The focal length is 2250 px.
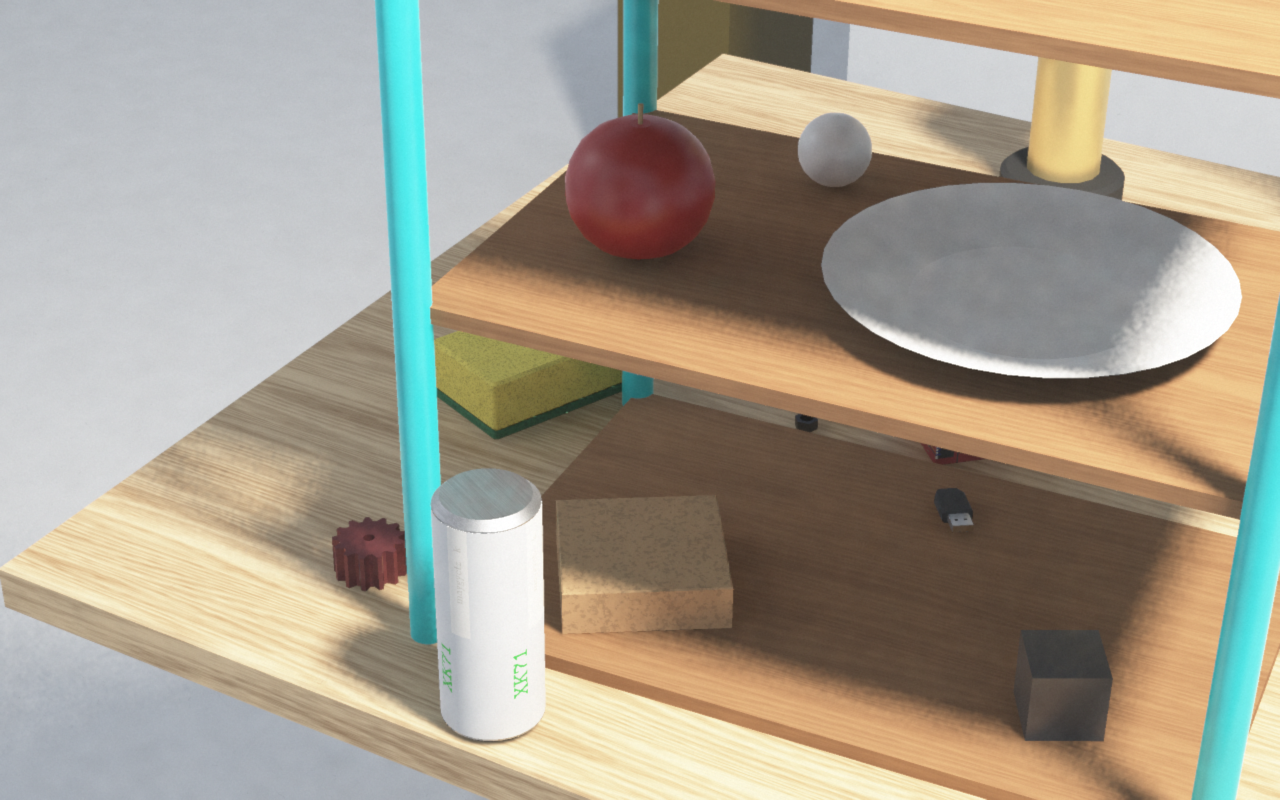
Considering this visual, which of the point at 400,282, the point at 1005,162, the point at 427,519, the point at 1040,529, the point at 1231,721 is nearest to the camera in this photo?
the point at 1231,721

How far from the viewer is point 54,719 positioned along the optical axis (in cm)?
252.9

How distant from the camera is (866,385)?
3.394 ft

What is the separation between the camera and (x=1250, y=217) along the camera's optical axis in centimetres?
163.7

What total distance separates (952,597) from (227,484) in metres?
0.430

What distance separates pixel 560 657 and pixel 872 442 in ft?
0.956

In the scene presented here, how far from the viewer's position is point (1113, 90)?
101.19 inches

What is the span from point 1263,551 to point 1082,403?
11.4cm

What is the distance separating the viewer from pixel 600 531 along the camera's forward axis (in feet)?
4.009

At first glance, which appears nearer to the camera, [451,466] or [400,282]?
[400,282]

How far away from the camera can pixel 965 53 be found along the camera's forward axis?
2.643 metres

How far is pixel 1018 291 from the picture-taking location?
1105 millimetres

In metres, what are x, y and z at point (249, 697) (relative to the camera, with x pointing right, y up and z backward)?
(-0.207, -0.158, -1.192)

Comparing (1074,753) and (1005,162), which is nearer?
(1074,753)

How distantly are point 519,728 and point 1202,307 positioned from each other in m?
0.391

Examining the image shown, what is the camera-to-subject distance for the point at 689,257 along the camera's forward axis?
1.142 m

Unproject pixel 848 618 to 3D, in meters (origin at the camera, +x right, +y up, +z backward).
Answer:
(0.111, -0.117, -1.201)
